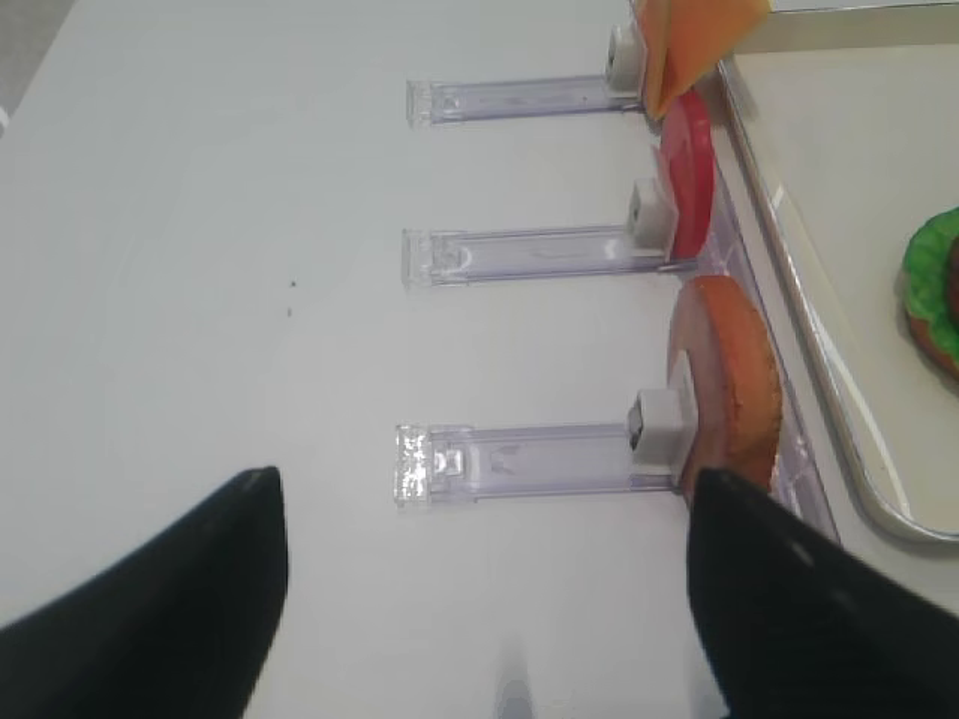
Operator: The cheese at column 690, row 45 — how much sideways and how much up or down to line up (millimetres)? A rough figure will do. Digits only. Positive means right and down.
Robot: (+127, -65)
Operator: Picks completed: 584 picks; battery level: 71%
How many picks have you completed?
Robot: I have completed 584 picks.
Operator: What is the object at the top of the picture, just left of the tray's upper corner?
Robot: An orange toy cheese slice
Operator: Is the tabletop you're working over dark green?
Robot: No, the tabletop is white or pale grey.
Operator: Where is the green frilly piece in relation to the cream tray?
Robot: The green frilly piece is on the cream tray.
